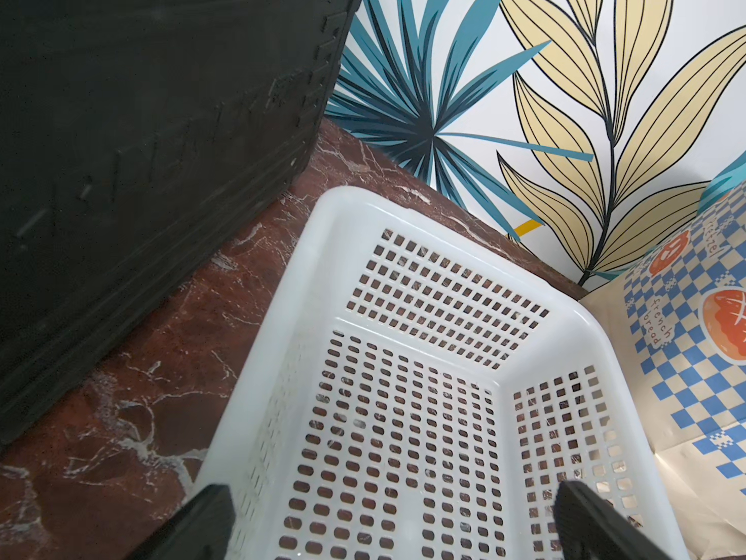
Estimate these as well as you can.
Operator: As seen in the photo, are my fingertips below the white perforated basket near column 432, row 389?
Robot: Yes
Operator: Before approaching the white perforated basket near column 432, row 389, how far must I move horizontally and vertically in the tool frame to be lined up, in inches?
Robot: Right by 1.4in; down by 4.6in
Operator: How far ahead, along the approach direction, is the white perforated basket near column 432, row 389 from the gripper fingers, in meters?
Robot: About 0.180m
